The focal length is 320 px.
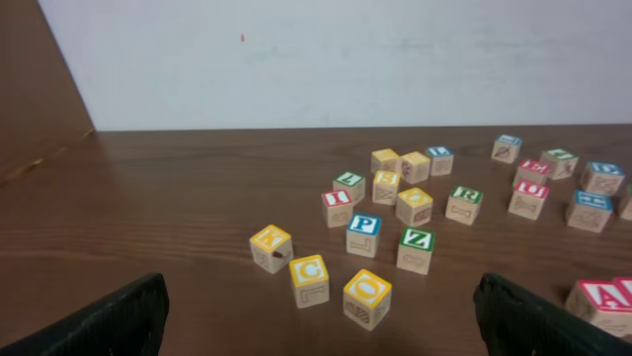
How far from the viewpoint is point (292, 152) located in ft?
1.770

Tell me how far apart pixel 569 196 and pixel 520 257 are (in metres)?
0.150

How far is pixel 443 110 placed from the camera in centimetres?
58.8

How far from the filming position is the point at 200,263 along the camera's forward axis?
33.2cm

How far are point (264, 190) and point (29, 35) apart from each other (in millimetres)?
497

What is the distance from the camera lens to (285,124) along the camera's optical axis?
0.629 metres

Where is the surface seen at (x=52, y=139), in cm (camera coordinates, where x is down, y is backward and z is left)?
(-7.0, -57.9, 48.5)

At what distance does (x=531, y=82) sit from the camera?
0.550 metres

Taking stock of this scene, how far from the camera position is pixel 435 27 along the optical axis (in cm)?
51.9

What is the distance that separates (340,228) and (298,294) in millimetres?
114

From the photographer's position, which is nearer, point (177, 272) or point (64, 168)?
point (177, 272)

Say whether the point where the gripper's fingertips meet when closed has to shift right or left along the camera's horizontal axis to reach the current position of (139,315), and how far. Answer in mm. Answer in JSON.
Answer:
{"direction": "left", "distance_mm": 46}

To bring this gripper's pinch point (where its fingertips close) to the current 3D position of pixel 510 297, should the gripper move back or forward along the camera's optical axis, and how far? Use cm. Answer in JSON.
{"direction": "back", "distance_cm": 1.8}

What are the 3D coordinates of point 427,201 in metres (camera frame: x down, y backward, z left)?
(0.025, -0.355, -0.120)

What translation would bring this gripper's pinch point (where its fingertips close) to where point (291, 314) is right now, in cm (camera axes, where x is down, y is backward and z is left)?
(8.4, -18.0, 2.2)

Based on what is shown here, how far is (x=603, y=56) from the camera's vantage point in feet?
1.711

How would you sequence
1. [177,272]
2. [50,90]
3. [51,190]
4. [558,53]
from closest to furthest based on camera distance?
1. [177,272]
2. [51,190]
3. [558,53]
4. [50,90]

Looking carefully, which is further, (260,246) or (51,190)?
(51,190)

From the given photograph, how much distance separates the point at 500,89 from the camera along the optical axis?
1.838ft

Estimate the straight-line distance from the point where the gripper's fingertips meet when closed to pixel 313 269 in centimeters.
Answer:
18.9

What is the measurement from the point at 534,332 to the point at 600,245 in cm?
35.6

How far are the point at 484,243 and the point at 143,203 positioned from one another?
425 mm

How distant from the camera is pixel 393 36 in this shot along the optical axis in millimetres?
531

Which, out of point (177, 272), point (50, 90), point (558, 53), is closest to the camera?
point (177, 272)

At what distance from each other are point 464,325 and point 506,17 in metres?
0.482

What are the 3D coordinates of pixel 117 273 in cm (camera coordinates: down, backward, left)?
(9.7, -32.6, 20.7)

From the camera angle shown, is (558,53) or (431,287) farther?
(558,53)
